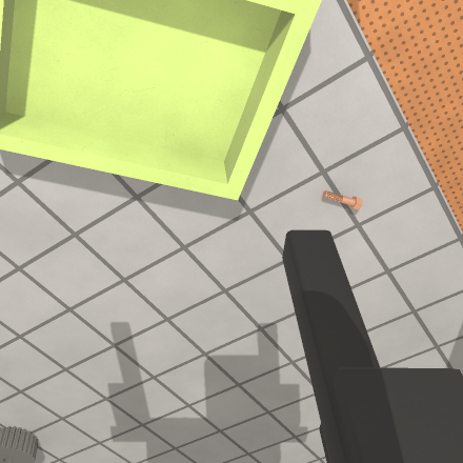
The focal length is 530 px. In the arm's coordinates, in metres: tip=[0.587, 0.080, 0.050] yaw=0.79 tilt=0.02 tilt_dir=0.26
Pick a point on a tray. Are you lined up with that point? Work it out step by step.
Tray: pixel (138, 63)
Spot straight below the gripper: (148, 52)
Gap right in the picture ≈ -0.004 m
Gap up in the picture ≈ -0.004 m
Picture right, in the arm's axes = (cos(yaw), sin(yaw)) = (cos(0.79), sin(0.79)) = (0.704, 0.710)
Picture up, in the arm's axes = (-sin(yaw), cos(yaw)) = (-0.710, 0.704)
Move = gap right × picture right + gap up × picture up = -0.004 × (0.704, 0.710) + (-0.004) × (-0.710, 0.704) = (0.000, -0.006) m
Target = tip + move = (0.587, 0.080) + (0.000, -0.006) = (0.587, 0.074) m
Distance to move = √(0.000² + (-0.006)²) = 0.006 m
Lined up (within 0.02 m)? 0.006 < 0.02, so yes
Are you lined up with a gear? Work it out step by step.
Gear: pixel (9, 446)
Spot straight below the gripper: (148, 52)
Gap right in the picture ≈ -0.110 m
Gap up in the picture ≈ -0.299 m
Picture right, in the arm's axes = (cos(yaw), sin(yaw)) = (cos(0.79), sin(0.79)) = (0.704, 0.710)
Picture up, in the arm's axes = (-sin(yaw), cos(yaw)) = (-0.710, 0.704)
Move = gap right × picture right + gap up × picture up = -0.110 × (0.704, 0.710) + (-0.299) × (-0.710, 0.704) = (0.135, -0.289) m
Target = tip + move = (0.587, 0.080) + (0.135, -0.289) = (0.722, -0.209) m
Distance to move = √(0.135² + (-0.289)²) = 0.319 m
Lined up (within 0.02 m)? 0.319 ≥ 0.02, so no
